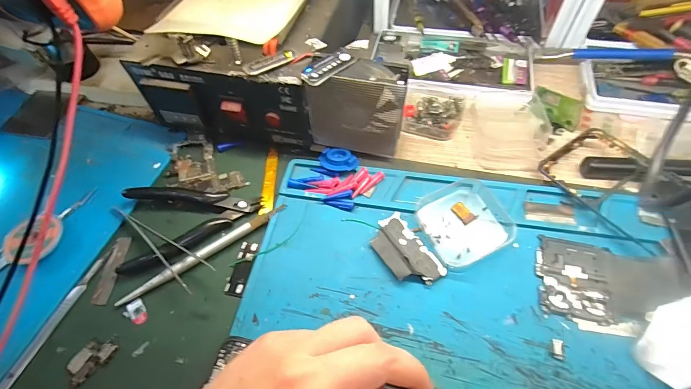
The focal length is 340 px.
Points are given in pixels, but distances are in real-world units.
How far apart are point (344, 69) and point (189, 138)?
0.183 meters

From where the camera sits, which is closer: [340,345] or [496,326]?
[340,345]

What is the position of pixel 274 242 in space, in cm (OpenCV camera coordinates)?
(-5.8, 4.0, 28.2)

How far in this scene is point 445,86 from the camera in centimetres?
36.9

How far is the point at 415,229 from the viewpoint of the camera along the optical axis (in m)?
0.278

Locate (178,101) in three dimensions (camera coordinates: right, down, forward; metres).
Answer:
(-0.151, -0.084, 0.310)

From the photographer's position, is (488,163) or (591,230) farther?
(488,163)

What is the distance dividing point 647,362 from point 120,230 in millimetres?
398

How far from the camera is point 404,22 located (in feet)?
1.409

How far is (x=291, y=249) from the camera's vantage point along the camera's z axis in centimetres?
27.8

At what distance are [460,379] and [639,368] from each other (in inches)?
4.37

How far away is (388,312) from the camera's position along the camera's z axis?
0.248 metres

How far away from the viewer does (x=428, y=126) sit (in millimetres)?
338

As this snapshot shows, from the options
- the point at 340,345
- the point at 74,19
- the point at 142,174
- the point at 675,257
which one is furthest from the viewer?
the point at 142,174

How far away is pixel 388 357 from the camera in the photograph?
0.178m

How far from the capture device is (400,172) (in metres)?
0.309

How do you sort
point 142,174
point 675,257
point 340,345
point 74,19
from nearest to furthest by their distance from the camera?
point 340,345, point 74,19, point 675,257, point 142,174

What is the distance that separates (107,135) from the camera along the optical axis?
359 millimetres

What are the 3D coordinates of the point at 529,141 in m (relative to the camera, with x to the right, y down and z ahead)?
(0.175, -0.050, 0.325)

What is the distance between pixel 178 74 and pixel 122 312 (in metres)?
0.194

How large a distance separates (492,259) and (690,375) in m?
0.124

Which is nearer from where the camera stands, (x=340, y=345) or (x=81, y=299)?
(x=340, y=345)

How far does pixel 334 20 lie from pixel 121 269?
11.10 inches
